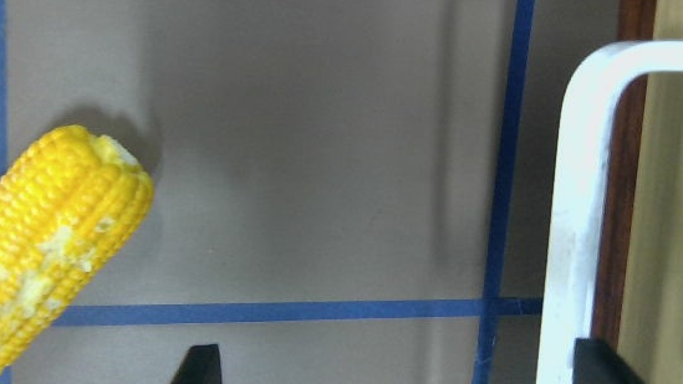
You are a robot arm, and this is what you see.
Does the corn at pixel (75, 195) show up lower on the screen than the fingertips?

No.

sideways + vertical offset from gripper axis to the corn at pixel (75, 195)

11.7 centimeters to the left and 3.2 centimeters up, roughly.

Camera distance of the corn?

It's about 21.9 centimeters away.

